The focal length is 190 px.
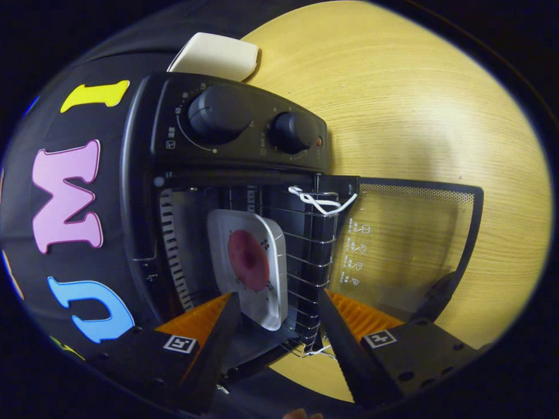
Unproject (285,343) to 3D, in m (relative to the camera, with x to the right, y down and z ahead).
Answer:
(0.008, 0.211, 0.201)

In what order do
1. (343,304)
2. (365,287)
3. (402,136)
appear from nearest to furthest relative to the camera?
(343,304) < (402,136) < (365,287)

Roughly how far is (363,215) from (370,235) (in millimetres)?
26

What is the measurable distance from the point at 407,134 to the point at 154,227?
0.22 metres

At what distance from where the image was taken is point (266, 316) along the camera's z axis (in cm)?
18.7

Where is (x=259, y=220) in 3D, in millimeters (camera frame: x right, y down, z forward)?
(-19, 12, 175)

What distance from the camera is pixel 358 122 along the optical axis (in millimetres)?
181

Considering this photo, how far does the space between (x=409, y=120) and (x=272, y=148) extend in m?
0.15

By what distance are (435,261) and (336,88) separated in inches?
9.90

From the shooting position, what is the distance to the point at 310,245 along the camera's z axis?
0.18m

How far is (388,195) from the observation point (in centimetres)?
16.7

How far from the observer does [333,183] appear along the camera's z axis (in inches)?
6.72

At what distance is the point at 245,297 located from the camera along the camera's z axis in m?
0.22

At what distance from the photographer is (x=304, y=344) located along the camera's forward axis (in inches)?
7.82

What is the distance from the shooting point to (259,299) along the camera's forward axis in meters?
0.20

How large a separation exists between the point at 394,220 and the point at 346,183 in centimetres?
6.6

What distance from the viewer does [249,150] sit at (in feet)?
0.38

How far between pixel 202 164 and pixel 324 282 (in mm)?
164

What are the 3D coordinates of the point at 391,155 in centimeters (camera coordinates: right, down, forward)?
(11.3, -6.4, 16.3)

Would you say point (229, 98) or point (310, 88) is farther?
point (310, 88)

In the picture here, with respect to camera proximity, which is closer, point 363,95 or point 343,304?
point 343,304

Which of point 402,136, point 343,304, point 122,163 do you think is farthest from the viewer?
point 402,136

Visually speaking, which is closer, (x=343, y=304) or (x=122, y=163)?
(x=122, y=163)
